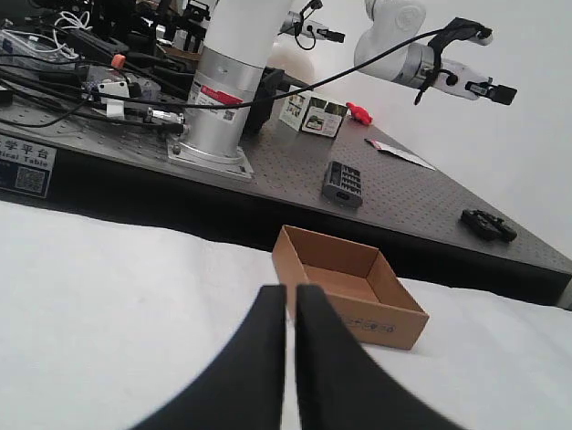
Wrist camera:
> Pixel 469,108 and pixel 375,392: distance?
A: 0.58 m
B: 1.16 m
B
> what is distance of pixel 562,12 to the camera
A: 0.92 m
B: 4.02 m
C: 1.92 m
D: 0.44 m
A
> Does pixel 191,265 lie farther from the camera than pixel 19,262?
A: Yes
B: No
A
> How much more distant than pixel 375,392 is pixel 469,108?
A: 1.87 m
B: 3.36 m
C: 1.04 m
C
> What's the distance from my viewpoint to pixel 384,348?
A: 0.81 m
B: 0.23 m
C: 0.43 m
C
> Find the distance between pixel 97,288 and pixel 384,348.
A: 0.42 m
B: 0.26 m
B
> Distance between pixel 191,265 and pixel 562,12 please
A: 1.72 m
B: 0.51 m
C: 0.93 m
C
